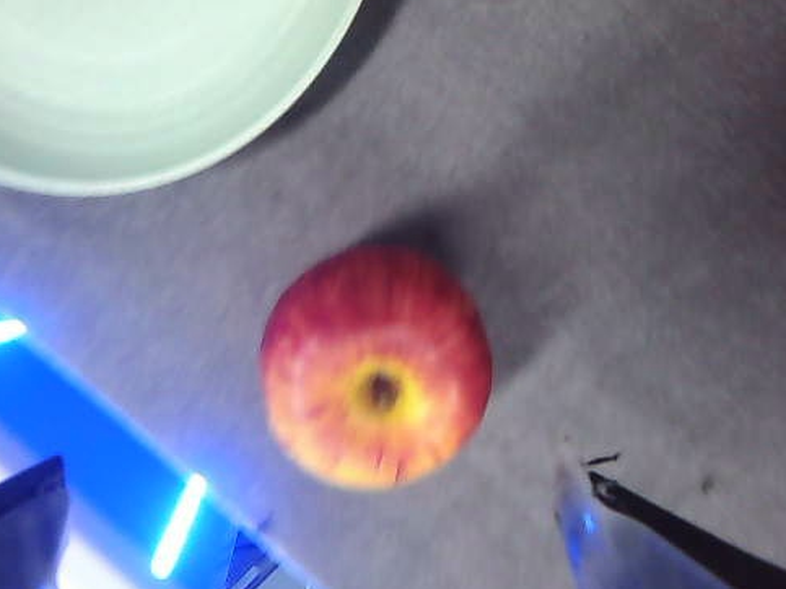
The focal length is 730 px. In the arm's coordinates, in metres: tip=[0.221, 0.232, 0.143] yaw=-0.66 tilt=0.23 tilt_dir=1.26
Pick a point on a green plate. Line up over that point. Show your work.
Green plate: pixel (95, 62)
Going straight down, the gripper lands at: (336, 386)
Error right in the image ~ -0.087 m
Error up in the image ~ 0.099 m
Image right, in the arm's axes = (cos(yaw), sin(yaw)) = (cos(-0.66), sin(-0.66)) = (0.790, -0.613)
Image up, in the arm's axes = (-sin(yaw), cos(yaw)) = (0.613, 0.790)
Move = error right * image right + error up * image up = -0.087 * (0.790, -0.613) + 0.099 * (0.613, 0.790) = (-0.008, 0.132) m
Target = tip + move = (0.221, 0.232) + (-0.008, 0.132) = (0.213, 0.364) m
Length of the move = sqrt((-0.008)**2 + 0.132**2) = 0.132 m
Lined up to begin with (within 0.02 m)? 0.132 >= 0.02, so no
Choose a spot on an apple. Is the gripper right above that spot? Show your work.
Apple: pixel (378, 363)
Going straight down, the gripper lands at: (336, 386)
Error right in the image ~ 0.012 m
Error up in the image ~ 0.007 m
Image right, in the arm's axes = (cos(yaw), sin(yaw)) = (cos(-0.66), sin(-0.66)) = (0.790, -0.613)
Image up, in the arm's axes = (-sin(yaw), cos(yaw)) = (0.613, 0.790)
Move = error right * image right + error up * image up = 0.012 * (0.790, -0.613) + 0.007 * (0.613, 0.790) = (0.014, -0.002) m
Target = tip + move = (0.221, 0.232) + (0.014, -0.002) = (0.235, 0.230) m
Length of the move = sqrt(0.014**2 + (-0.002)**2) = 0.014 m
Lined up (within 0.02 m)? 0.014 < 0.02, so yes
